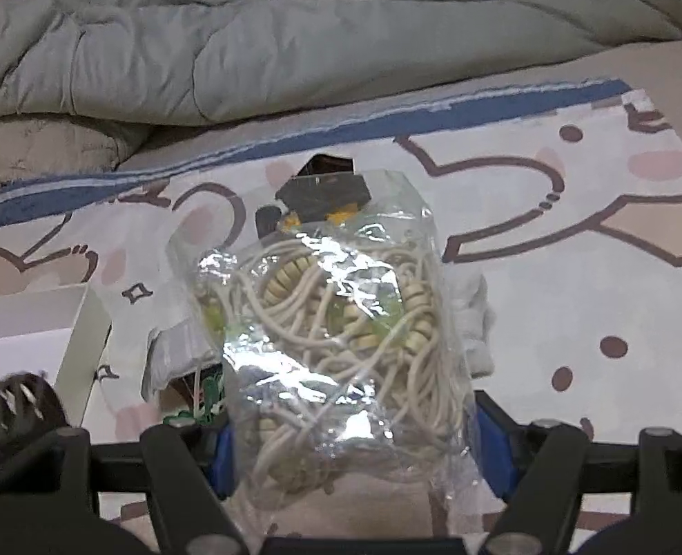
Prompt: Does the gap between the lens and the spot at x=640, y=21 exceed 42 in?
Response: No

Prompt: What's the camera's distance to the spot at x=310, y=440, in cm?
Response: Somewhere near 11.5 cm.

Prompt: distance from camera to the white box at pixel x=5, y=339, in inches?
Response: Roughly 18.6 in from the viewpoint.

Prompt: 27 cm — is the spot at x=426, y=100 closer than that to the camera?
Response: No

